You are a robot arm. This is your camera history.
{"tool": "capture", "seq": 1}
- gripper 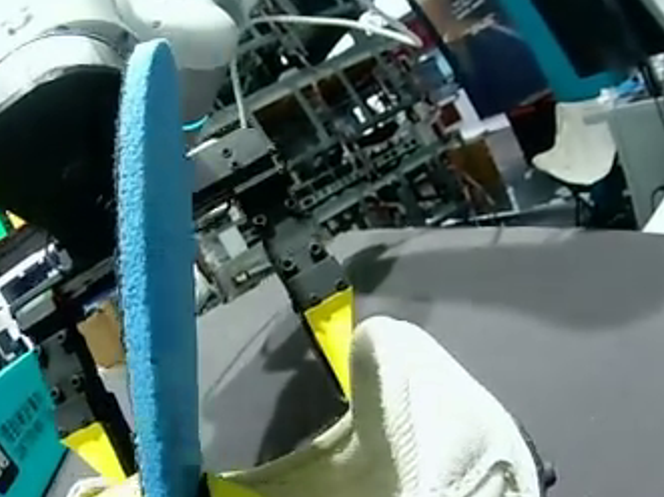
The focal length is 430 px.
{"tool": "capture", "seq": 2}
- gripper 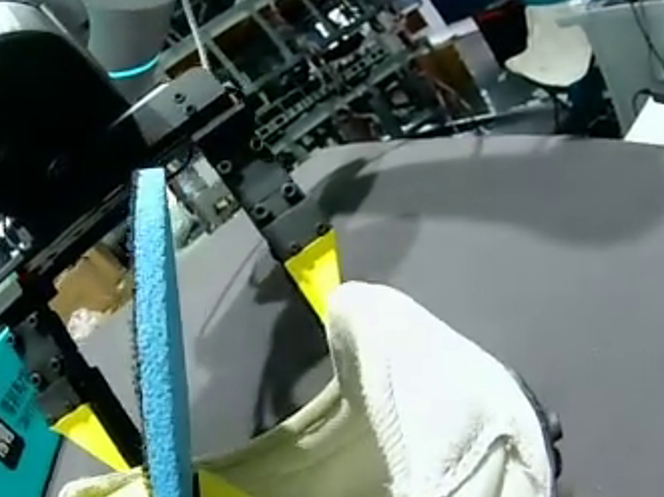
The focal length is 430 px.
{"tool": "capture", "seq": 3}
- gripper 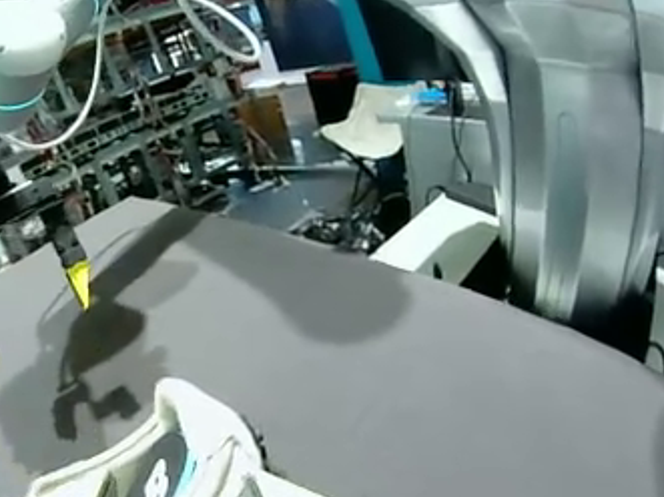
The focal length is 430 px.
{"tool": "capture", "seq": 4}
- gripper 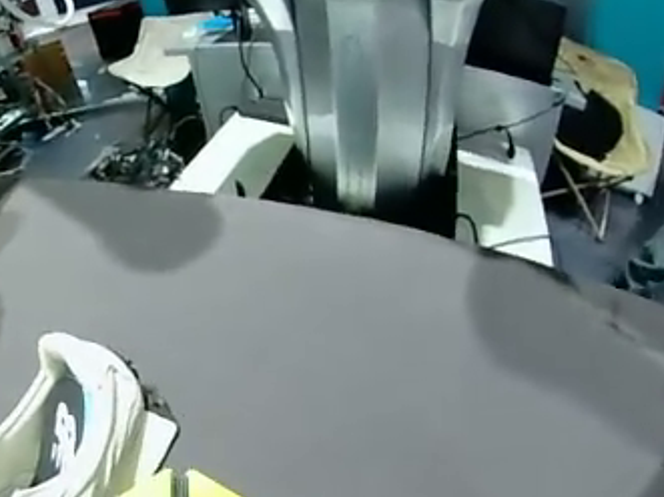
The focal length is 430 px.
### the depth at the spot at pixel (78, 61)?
It's 3.51 meters away.

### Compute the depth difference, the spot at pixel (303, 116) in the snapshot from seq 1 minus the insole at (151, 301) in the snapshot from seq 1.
About 2.39 meters further away.

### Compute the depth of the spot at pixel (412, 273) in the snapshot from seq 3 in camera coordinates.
It's 0.47 meters away.

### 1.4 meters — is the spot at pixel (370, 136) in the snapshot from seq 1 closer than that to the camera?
No

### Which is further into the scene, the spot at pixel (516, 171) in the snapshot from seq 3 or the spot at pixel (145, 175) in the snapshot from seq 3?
The spot at pixel (145, 175) in the snapshot from seq 3 is deeper.

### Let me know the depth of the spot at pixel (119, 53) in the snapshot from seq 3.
Looks like 2.04 meters.

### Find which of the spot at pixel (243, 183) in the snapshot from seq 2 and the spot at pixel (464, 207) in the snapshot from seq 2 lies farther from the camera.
The spot at pixel (464, 207) in the snapshot from seq 2, by depth.

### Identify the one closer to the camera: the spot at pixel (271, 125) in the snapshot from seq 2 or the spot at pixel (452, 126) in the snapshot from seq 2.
The spot at pixel (271, 125) in the snapshot from seq 2 is closer to the camera.

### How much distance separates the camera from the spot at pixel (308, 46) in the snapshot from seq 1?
Roughly 2.56 meters from the viewpoint.

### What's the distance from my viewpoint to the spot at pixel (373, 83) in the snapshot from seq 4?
The spot at pixel (373, 83) in the snapshot from seq 4 sits about 0.66 meters away.

